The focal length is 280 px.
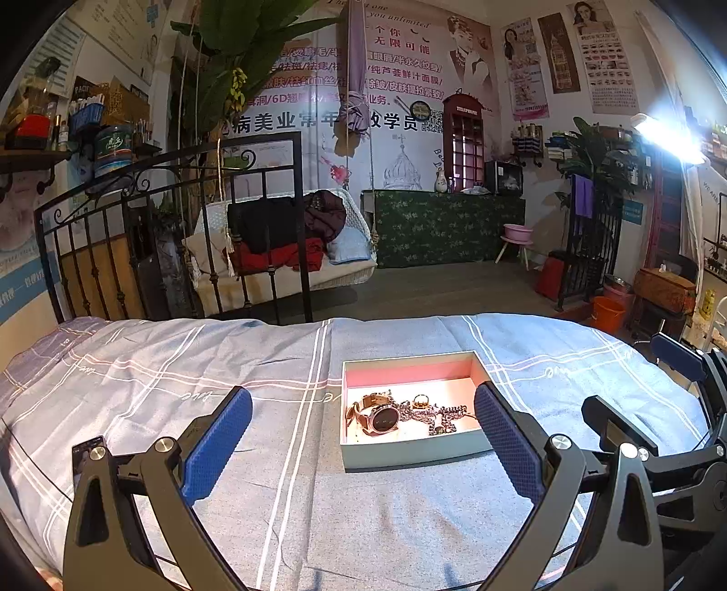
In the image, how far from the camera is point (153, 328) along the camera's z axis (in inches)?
21.93

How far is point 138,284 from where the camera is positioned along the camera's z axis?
845 mm

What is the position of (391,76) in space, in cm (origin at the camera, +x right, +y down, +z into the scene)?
(30.3, -248.2, 223.9)

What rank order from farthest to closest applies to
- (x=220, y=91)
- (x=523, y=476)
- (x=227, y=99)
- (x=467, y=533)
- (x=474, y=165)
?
(x=474, y=165) → (x=227, y=99) → (x=220, y=91) → (x=467, y=533) → (x=523, y=476)

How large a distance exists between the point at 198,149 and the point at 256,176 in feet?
5.992

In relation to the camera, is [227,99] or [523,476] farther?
[227,99]

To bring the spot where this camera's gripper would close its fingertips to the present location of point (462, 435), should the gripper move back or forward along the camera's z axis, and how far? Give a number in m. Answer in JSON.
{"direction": "forward", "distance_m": 0.131}

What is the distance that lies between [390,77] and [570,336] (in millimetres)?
3088

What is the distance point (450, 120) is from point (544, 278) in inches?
80.32

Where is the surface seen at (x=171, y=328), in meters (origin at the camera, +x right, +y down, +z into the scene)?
(-0.462, 0.053, 0.557)

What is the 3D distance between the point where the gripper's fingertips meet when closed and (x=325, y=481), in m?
0.206

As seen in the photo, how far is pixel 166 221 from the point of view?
6.058 feet

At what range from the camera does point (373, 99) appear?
7.613ft

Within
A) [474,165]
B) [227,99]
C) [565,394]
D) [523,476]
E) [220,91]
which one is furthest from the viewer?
[474,165]

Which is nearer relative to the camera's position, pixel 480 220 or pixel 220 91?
pixel 220 91

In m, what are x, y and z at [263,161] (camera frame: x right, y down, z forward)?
(-0.954, -1.393, 2.296)

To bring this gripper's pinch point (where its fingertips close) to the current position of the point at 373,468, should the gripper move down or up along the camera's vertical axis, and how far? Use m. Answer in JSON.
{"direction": "down", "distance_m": 0.146}

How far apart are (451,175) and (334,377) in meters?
3.058

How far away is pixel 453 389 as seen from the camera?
391mm

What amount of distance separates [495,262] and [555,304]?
1.141 metres

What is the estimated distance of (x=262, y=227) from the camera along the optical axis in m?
1.577

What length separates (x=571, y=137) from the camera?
1779mm

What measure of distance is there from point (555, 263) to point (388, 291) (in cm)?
136.5

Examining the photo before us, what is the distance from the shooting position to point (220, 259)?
146.2 centimetres

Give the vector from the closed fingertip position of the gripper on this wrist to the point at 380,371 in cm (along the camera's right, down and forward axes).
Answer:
(2.5, 6.0, 26.9)

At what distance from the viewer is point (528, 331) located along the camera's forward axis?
52.1 centimetres

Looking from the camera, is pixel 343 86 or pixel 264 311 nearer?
pixel 264 311
